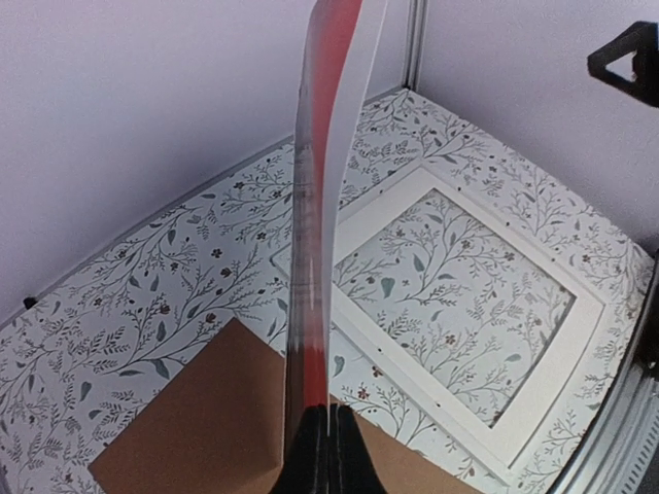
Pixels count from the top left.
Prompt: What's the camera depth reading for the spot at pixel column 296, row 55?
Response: The spot at pixel column 296, row 55 is at a depth of 0.579 m.

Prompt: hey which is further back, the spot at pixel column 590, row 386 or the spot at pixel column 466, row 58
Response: When the spot at pixel column 590, row 386 and the spot at pixel column 466, row 58 are compared by camera distance, the farther is the spot at pixel column 466, row 58.

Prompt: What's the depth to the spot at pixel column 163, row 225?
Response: The spot at pixel column 163, row 225 is at a depth of 0.555 m.

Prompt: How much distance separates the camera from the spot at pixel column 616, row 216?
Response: Relative to the camera, the spot at pixel column 616, row 216 sits at a depth of 0.559 m.

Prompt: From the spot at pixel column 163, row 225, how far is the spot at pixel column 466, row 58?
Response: Measured in 3D, the distance from the spot at pixel column 163, row 225 to the spot at pixel column 466, row 58 is 0.727 m.

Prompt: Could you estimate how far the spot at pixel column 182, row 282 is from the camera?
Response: The scene depth at the spot at pixel column 182, row 282 is 0.489 m.

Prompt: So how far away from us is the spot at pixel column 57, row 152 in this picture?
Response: From where the picture was taken, the spot at pixel column 57, row 152 is about 0.393 m away.

